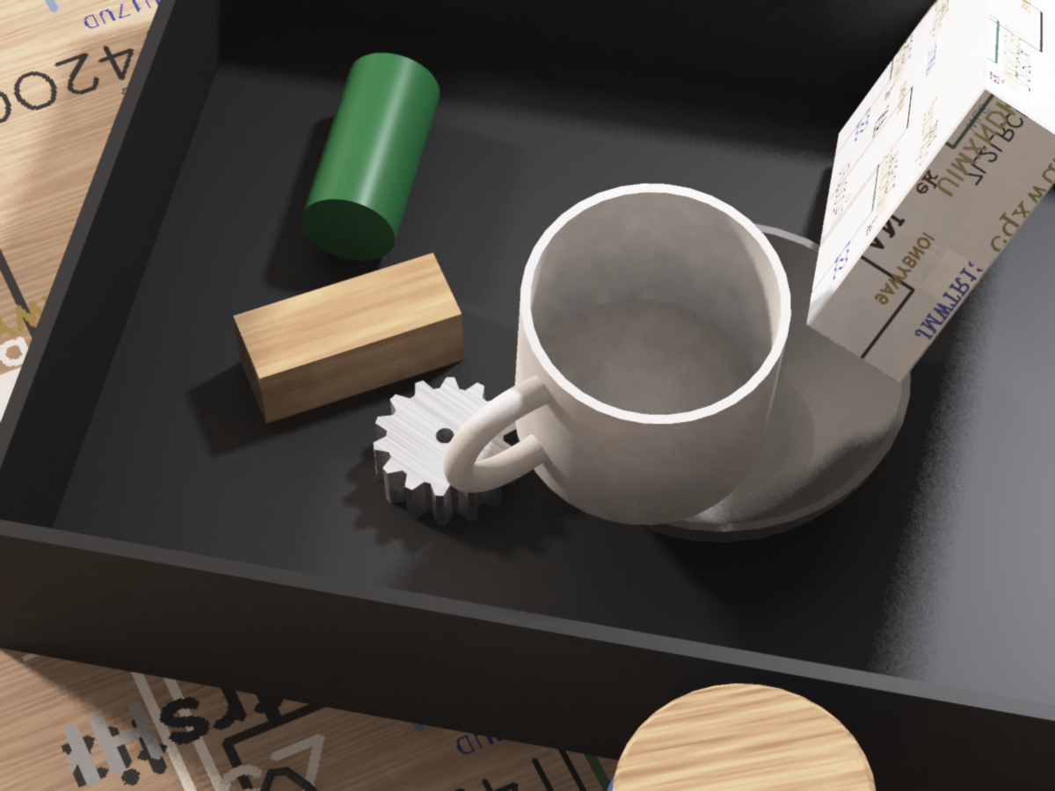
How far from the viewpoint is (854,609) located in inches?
44.35

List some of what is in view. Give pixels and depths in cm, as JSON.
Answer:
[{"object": "mug", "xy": [641, 344], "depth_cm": 112.1}, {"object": "block", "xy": [350, 337], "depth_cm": 116.4}]

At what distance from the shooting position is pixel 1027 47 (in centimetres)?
108.3

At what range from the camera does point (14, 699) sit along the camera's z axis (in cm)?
111.7

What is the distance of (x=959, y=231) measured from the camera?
41.17 inches

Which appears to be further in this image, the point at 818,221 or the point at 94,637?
the point at 818,221

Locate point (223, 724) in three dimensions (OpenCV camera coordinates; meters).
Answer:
(-0.102, 0.111, 1.109)

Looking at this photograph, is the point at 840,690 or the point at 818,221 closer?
the point at 840,690

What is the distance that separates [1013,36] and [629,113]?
0.692 ft

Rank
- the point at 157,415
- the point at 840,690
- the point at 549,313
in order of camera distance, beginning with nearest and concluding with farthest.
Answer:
1. the point at 840,690
2. the point at 549,313
3. the point at 157,415

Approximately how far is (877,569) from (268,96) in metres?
0.31

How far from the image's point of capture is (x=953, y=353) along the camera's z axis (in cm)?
118.8

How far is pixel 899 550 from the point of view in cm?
114.0

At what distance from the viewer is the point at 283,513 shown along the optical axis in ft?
3.79

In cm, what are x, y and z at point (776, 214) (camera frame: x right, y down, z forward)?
(9.3, -6.7, 122.7)

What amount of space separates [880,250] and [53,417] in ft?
0.96

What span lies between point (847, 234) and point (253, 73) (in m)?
0.28

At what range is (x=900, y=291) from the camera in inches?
41.62
